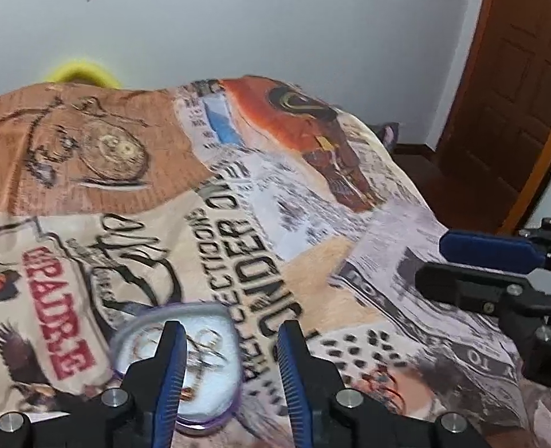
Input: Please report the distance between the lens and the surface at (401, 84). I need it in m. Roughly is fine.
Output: 1.83 meters.
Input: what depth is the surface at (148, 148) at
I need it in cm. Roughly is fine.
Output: 59 centimeters, roughly.
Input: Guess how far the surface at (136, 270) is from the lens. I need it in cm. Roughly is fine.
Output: I'd say 31 centimeters.
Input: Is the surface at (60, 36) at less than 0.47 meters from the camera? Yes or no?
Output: No
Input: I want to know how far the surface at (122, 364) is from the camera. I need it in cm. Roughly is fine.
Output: Maybe 22 centimeters.
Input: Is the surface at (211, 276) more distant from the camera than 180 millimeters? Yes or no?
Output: Yes
